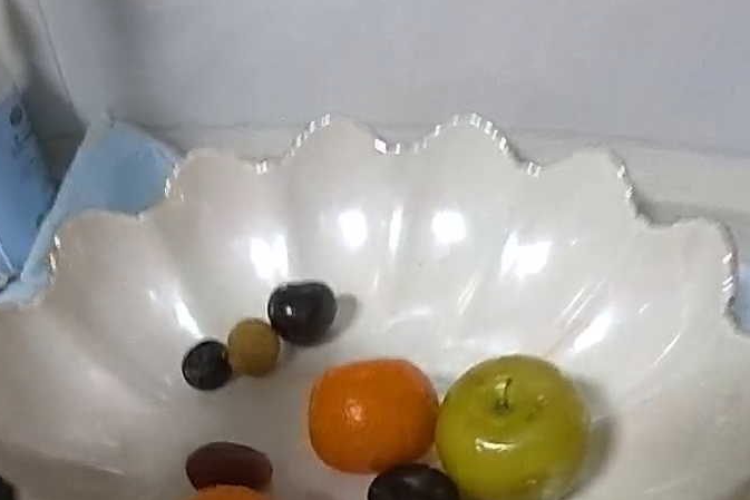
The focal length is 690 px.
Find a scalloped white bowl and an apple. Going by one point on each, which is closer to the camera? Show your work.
Scalloped white bowl: at (456, 255), depth: about 28.6 cm
Apple: at (512, 431), depth: about 19.6 cm
Comparison: 19.6 < 28.6
Answer: apple
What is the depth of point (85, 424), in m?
0.24
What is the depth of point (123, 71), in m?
0.31
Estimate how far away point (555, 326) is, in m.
0.26
